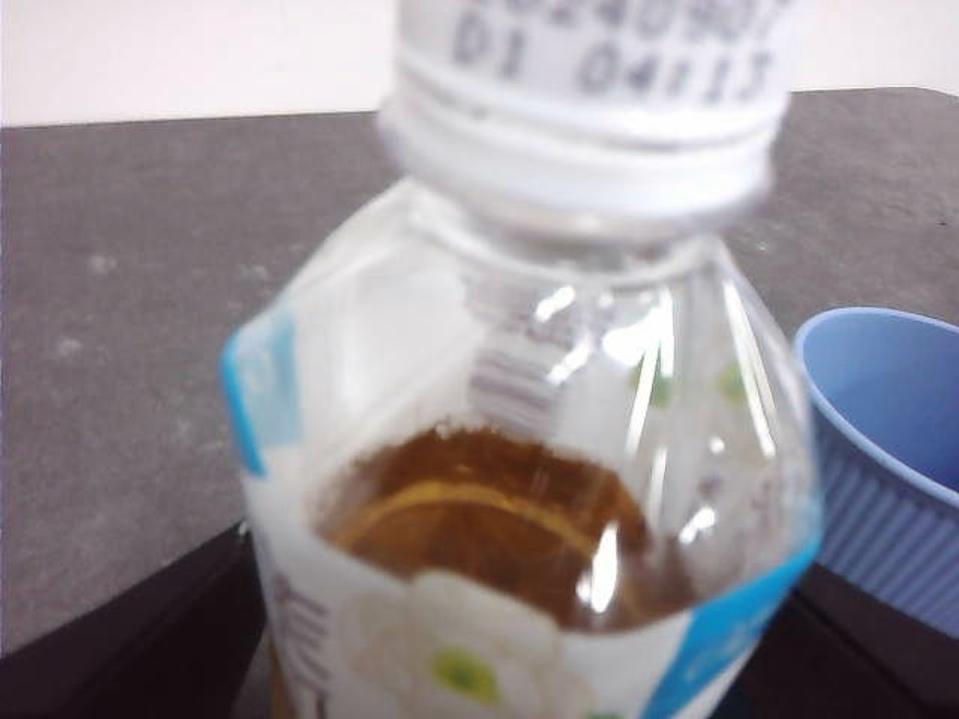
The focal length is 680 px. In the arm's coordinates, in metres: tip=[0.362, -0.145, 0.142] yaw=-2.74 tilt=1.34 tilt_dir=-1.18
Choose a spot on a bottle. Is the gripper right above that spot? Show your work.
Bottle: at (577, 517)
Spot straight below the gripper: (488, 597)
Gap right in the image ≈ 0.025 m
Gap up in the image ≈ 0.045 m
Image right, in the arm's axes = (cos(yaw), sin(yaw)) = (cos(-2.74), sin(-2.74)) = (-0.920, -0.391)
Image up, in the arm's axes = (-sin(yaw), cos(yaw)) = (0.391, -0.920)
Move = gap right · image right + gap up · image up = 0.025 · (-0.920, -0.391) + 0.045 · (0.391, -0.920) = (-0.005, -0.051) m
Target = tip + move = (0.362, -0.145) + (-0.005, -0.051) = (0.357, -0.196) m
Distance to move = √((-0.005)² + (-0.051)²) = 0.051 m
Lined up (within 0.02 m)? 0.051 ≥ 0.02, so no
